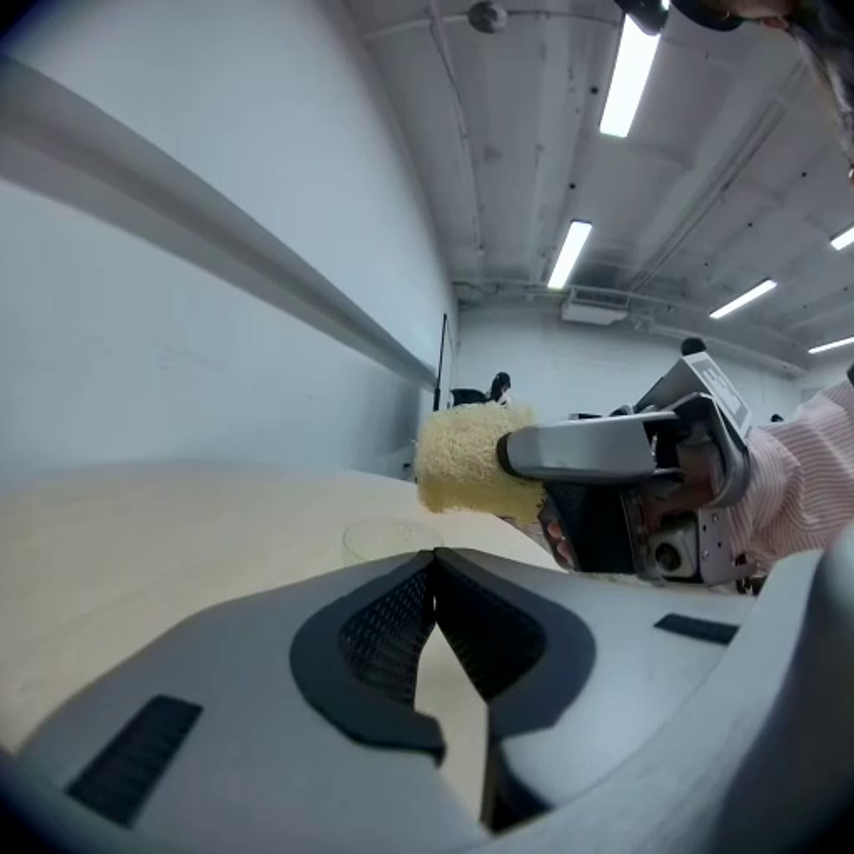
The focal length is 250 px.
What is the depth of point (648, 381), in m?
3.529
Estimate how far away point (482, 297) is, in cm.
392.3
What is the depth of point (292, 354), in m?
0.991
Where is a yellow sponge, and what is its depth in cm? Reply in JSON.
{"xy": [457, 467], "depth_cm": 14.3}
